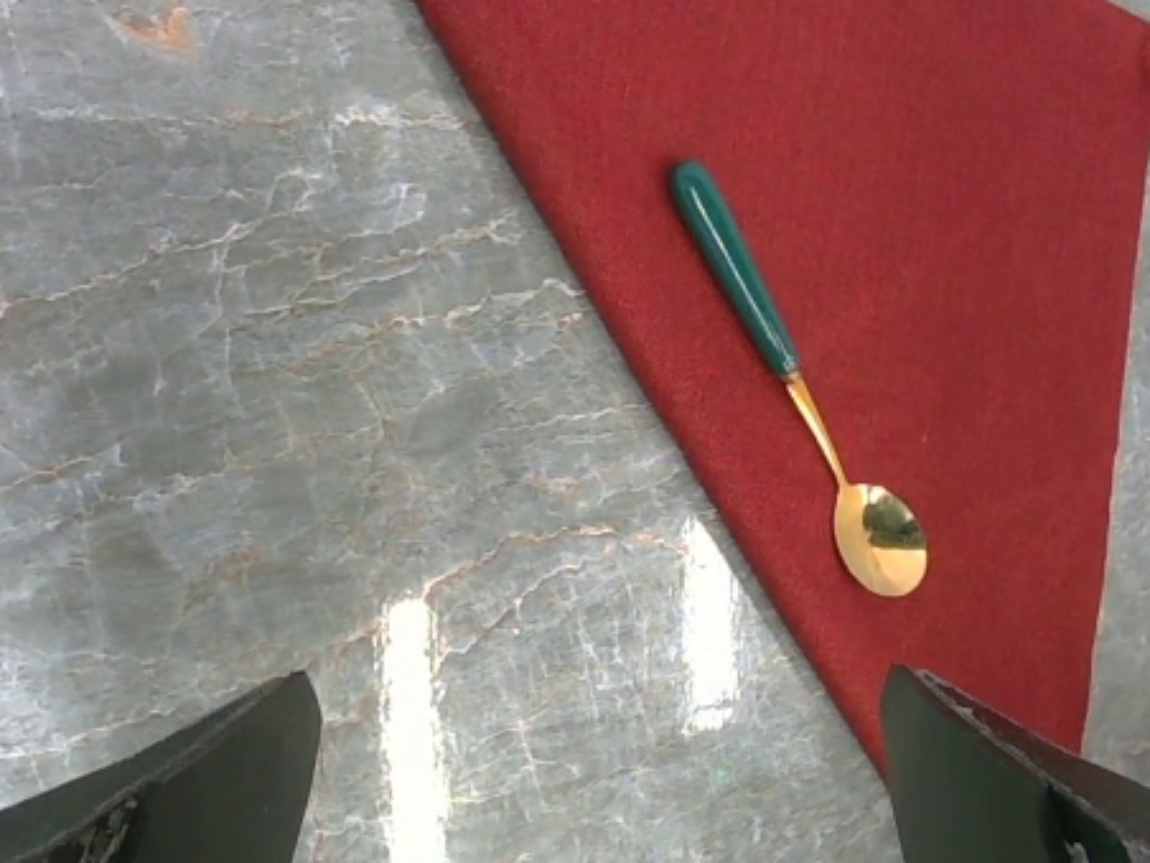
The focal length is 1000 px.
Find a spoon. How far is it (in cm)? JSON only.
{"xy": [879, 533], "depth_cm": 39.5}
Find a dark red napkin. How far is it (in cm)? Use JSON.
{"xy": [917, 126], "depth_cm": 40.7}
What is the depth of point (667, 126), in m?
0.347
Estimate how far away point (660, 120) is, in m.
0.345
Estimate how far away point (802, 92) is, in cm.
37.6
